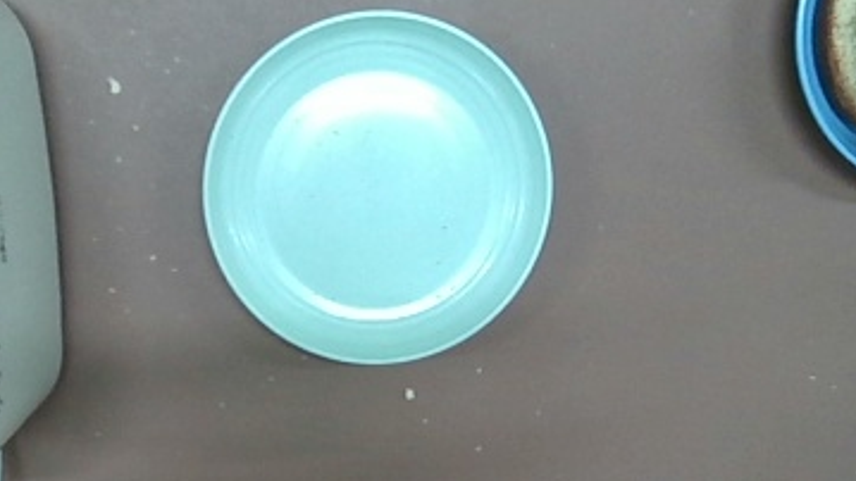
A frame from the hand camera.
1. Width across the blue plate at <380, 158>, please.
198 millimetres
